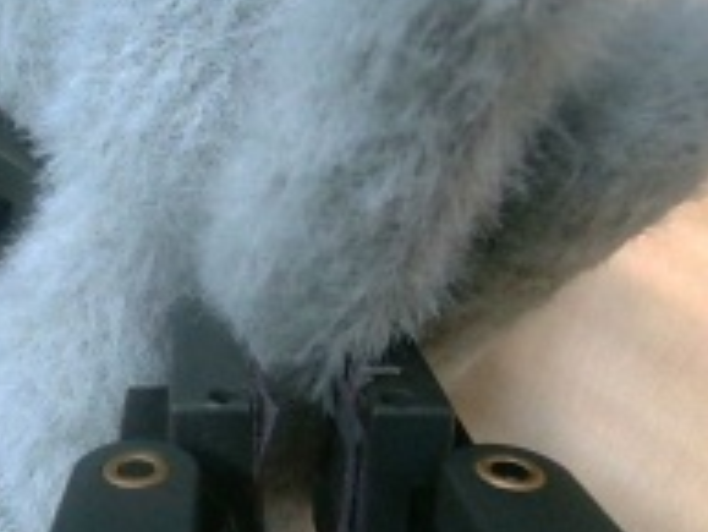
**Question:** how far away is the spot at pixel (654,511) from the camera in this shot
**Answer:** About 7.3in

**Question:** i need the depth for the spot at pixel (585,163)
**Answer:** About 3.5in

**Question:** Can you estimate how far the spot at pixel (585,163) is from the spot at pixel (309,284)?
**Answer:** About 1.2in

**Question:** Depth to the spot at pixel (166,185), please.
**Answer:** About 3.5in

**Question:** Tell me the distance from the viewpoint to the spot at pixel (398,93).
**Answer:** About 3.0in

